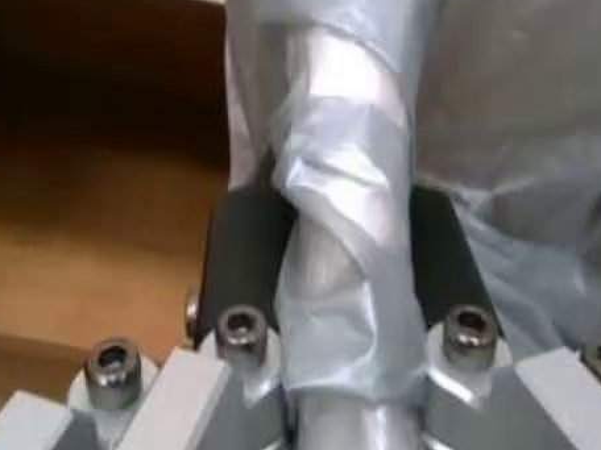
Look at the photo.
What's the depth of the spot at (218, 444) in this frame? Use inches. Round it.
3in
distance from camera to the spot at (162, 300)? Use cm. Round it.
48cm
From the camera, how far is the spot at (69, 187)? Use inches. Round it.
21in
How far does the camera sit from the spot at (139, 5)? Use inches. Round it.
24in
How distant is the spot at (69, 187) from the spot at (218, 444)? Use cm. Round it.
49cm
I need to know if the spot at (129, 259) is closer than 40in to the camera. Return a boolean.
true
